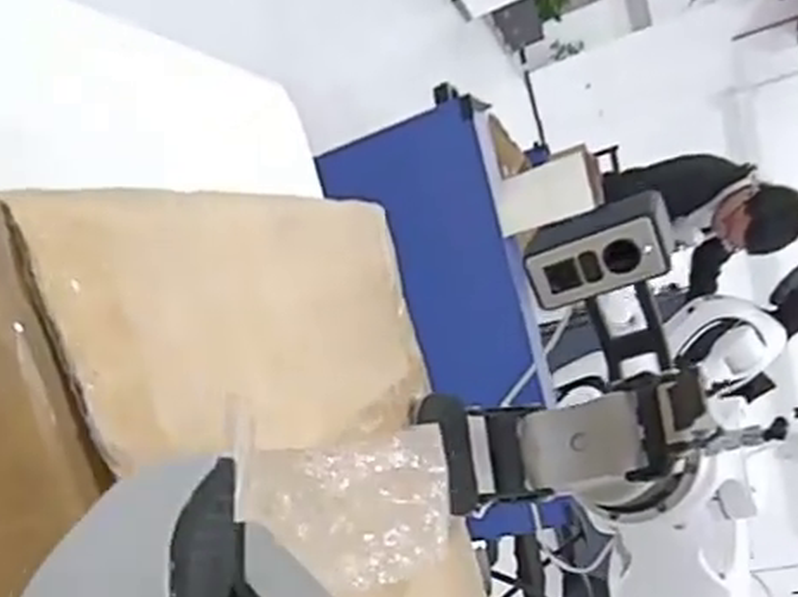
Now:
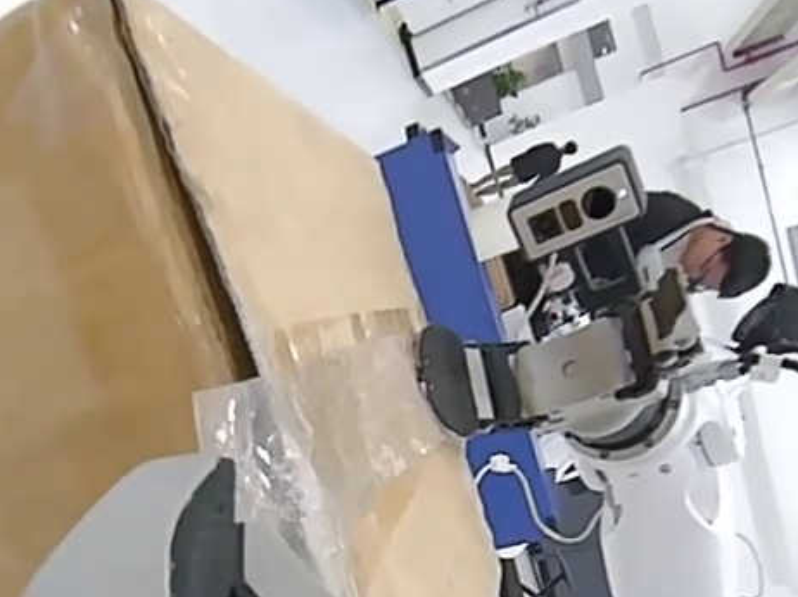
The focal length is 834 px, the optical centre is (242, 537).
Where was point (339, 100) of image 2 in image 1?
[366, 31]
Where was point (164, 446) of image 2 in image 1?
out of view
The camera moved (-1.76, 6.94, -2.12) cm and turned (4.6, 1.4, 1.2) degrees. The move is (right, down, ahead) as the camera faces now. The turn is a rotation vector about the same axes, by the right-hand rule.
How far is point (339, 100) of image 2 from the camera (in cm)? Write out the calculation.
Match in image 1: (366, 31)
Lens distortion: too large to triangulate
Estimated depth ≈ 438.1 cm
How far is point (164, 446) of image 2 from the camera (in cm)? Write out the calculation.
Match in image 1: out of view, so can't triangulate
Estimated depth ≈ 18.2 cm
